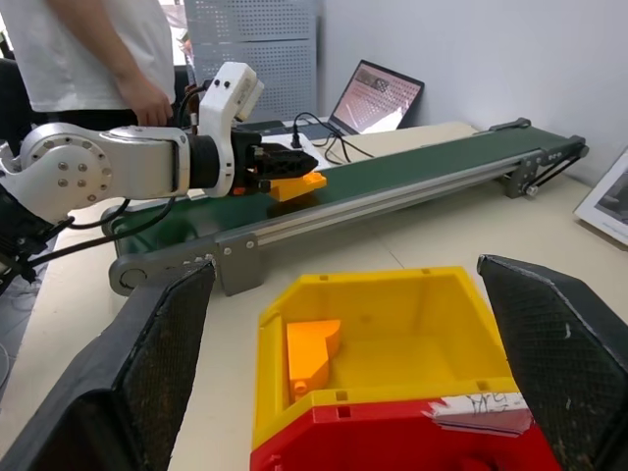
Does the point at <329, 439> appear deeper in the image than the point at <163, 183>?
No.
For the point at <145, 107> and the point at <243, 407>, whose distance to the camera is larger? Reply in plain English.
the point at <145, 107>
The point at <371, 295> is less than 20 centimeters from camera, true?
No.
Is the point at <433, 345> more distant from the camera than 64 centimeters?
No.
